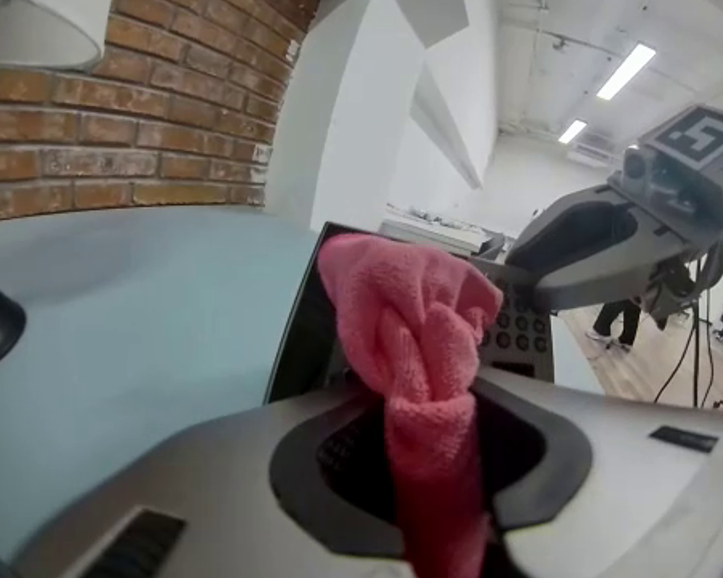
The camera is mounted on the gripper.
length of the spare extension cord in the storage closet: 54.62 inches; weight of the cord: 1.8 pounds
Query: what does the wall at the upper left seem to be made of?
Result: reddish-brown bricks
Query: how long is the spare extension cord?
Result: the spare extension cord is 54.62 inches long.
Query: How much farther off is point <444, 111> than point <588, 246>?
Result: 1.063 metres
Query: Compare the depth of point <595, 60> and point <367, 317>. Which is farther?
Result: Point <595, 60>
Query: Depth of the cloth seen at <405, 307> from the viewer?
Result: 0.091 metres
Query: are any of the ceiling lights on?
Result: yes, the ceiling lights are on.
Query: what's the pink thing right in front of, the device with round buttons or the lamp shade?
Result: the device with round buttons
